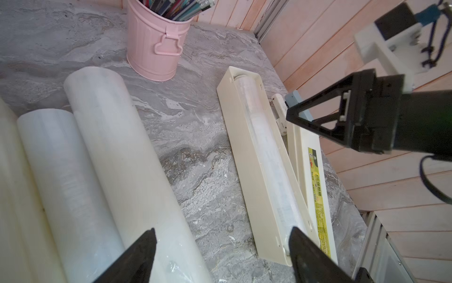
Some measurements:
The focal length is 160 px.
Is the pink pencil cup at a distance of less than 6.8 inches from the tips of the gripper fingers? No
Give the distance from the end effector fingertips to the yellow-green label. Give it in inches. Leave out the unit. 13.4
